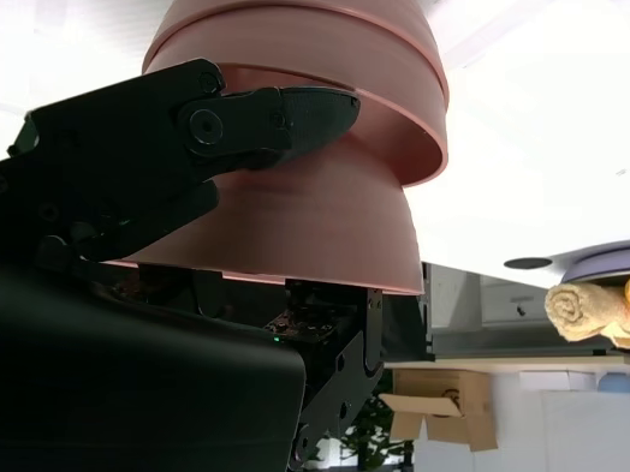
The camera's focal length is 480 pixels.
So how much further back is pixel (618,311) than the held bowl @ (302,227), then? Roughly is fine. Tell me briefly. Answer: Estimated 401 millimeters.
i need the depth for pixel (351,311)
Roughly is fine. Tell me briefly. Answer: About 140 millimeters.
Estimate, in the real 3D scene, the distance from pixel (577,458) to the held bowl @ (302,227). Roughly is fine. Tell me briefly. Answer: My estimate is 2035 millimeters.
